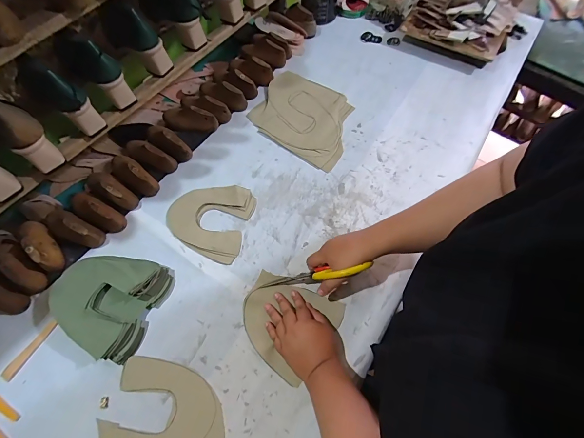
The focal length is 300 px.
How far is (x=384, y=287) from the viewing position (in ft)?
1.842

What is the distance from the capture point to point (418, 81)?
807 mm

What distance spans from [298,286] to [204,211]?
25.3cm

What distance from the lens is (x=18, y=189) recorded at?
53.4cm

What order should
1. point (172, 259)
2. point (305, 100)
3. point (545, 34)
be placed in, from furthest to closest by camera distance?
point (545, 34) > point (305, 100) > point (172, 259)

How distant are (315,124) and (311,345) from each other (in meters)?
0.507

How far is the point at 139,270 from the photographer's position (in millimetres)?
555

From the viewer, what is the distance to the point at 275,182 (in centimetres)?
67.0

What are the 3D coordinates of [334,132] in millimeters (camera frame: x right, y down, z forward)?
(103, -210, 722)

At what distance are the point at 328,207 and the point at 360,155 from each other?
0.160 meters

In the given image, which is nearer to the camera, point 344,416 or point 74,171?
point 344,416

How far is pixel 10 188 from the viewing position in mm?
522

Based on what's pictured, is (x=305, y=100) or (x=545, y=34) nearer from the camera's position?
(x=305, y=100)

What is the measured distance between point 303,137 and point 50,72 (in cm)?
48.7

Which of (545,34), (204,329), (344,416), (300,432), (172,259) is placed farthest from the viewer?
(545,34)

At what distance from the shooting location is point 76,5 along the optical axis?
45.1 cm

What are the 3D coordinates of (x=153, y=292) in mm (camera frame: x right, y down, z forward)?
(-259, 137, 553)

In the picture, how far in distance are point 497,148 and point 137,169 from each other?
1.530 meters

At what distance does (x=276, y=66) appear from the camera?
0.809 m

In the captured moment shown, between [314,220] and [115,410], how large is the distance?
482mm

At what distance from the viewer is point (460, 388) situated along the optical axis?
208 millimetres

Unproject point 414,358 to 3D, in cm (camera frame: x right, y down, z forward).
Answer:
(10.9, 12.4, 26.4)

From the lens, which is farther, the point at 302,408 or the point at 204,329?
the point at 204,329
